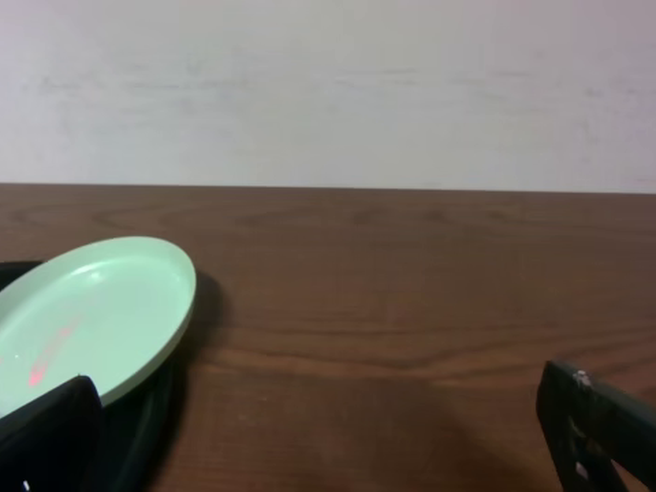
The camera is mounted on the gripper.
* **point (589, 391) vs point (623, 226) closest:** point (589, 391)
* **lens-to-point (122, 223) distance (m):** 0.530
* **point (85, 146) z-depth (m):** 0.606
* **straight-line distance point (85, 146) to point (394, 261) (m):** 0.463
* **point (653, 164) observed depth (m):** 0.583
